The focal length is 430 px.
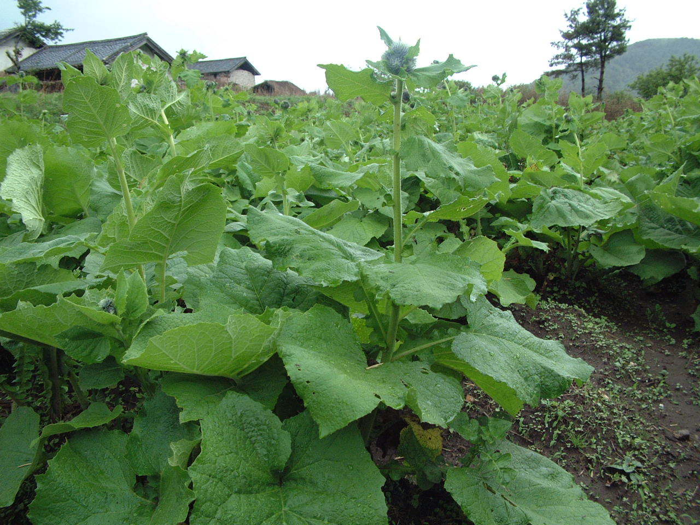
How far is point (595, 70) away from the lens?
48.6 meters

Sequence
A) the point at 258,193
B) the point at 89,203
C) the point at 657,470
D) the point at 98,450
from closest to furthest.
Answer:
the point at 98,450, the point at 657,470, the point at 89,203, the point at 258,193

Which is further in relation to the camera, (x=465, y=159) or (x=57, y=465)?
(x=465, y=159)

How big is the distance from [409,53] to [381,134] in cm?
440

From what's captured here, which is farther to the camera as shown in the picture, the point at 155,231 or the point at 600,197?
the point at 600,197

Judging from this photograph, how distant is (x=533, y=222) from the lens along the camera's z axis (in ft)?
8.45

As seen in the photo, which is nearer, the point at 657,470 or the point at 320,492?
the point at 320,492

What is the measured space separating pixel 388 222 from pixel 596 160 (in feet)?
5.94

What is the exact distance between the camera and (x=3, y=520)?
1222mm

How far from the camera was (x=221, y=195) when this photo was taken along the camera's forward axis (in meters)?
1.25

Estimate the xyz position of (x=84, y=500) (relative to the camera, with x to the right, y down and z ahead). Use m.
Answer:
(-0.65, 0.58, 1.06)

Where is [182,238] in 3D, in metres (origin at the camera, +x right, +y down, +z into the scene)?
(-0.49, -0.07, 1.28)

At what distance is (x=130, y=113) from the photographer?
1446 mm

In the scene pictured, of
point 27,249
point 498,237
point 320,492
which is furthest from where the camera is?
point 498,237

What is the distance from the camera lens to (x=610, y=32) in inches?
1678

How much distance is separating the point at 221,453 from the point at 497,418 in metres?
0.94

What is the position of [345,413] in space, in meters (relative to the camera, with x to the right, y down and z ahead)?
(-0.01, 0.30, 0.88)

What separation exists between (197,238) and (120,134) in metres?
0.47

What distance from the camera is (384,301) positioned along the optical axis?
136 centimetres

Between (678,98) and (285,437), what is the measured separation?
668cm

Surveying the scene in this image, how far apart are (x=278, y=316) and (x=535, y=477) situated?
38.3 inches

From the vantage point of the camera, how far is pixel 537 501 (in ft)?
4.10

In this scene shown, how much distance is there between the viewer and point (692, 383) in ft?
7.31
